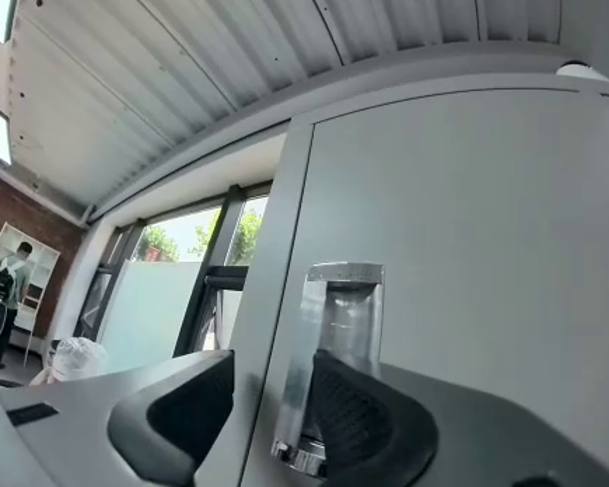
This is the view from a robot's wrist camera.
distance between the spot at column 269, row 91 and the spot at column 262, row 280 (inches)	54.0
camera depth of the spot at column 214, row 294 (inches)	45.0
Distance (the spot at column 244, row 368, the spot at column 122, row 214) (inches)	124.0
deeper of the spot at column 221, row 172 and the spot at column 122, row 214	spot at column 122, row 214
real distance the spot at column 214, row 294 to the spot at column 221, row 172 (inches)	32.5
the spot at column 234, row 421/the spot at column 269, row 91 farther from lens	spot at column 269, row 91
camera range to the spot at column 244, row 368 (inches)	3.9
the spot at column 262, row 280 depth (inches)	4.9
